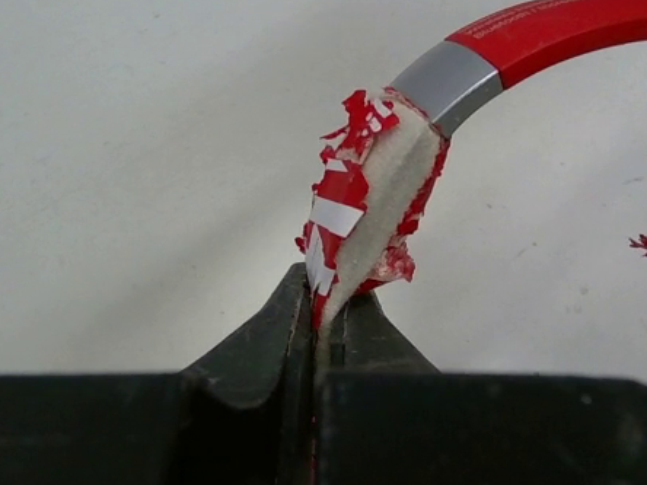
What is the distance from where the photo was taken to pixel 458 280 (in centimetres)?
40.4

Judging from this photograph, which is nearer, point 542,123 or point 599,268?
point 599,268

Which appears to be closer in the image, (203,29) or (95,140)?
(95,140)

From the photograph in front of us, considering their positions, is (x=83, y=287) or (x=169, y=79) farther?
(x=169, y=79)

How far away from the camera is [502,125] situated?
441mm

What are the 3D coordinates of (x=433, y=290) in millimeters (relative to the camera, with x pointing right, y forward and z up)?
(78, 401, -33)

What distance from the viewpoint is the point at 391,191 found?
0.326 feet

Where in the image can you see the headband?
(372, 190)

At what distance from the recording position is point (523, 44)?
9.6 cm

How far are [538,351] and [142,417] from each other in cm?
39.5

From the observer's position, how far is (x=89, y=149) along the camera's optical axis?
419mm

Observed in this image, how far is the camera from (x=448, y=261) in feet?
1.34

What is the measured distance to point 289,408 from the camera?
8.2 centimetres

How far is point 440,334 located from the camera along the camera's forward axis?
0.39 metres

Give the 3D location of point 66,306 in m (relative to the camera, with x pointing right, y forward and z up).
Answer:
(-0.169, 0.387, -0.042)

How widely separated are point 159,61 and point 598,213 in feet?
1.17

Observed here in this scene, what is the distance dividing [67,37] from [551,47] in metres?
0.44

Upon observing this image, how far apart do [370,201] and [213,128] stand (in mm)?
350
